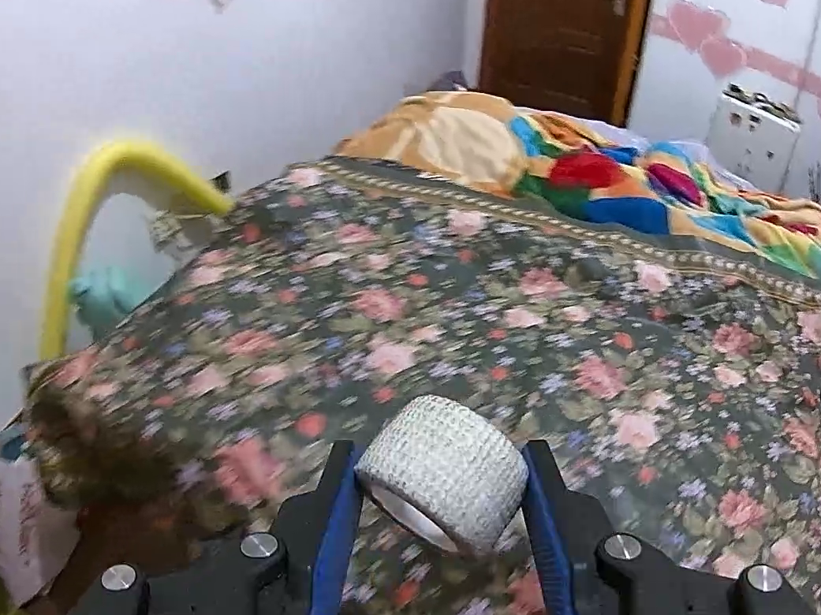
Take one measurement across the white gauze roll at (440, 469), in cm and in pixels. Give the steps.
Physical size ≈ 3.3 cm
Endpoints: (380, 431), (513, 516)
Size in pixels = √((513 - 380)² + (516 - 431)²) = 158 px
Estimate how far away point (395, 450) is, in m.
0.094
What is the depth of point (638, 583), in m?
0.064
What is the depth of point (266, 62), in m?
1.236
